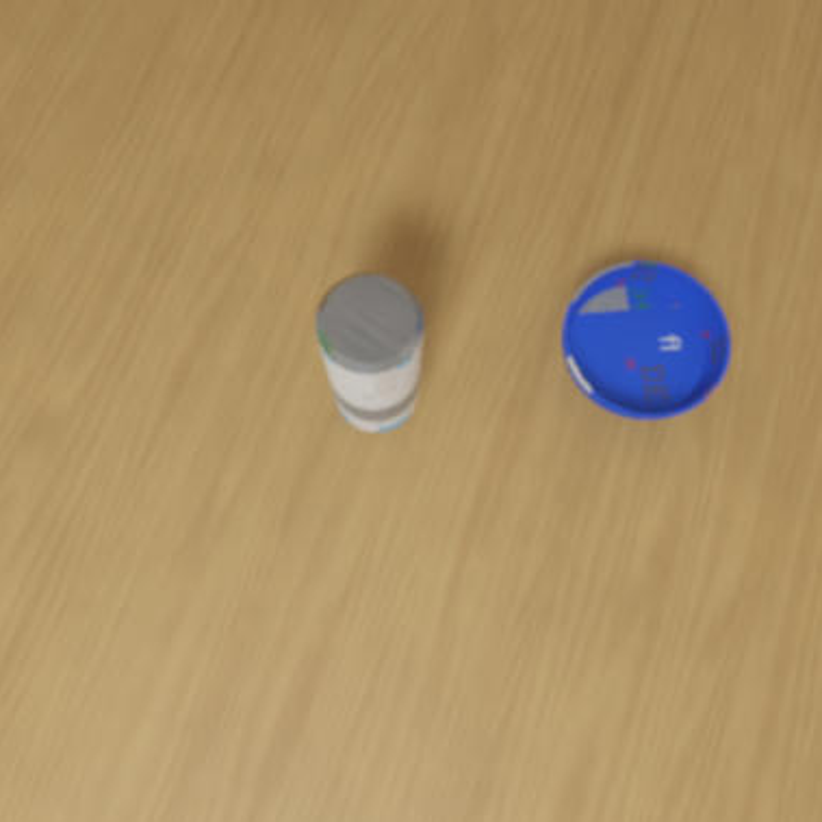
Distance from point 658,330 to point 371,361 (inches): 9.1 in
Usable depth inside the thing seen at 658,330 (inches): 0.8 in
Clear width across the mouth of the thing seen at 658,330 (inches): 3.8 in
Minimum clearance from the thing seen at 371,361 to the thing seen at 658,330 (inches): 3.6 in
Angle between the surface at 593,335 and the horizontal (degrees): 0°
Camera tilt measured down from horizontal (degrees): 76°
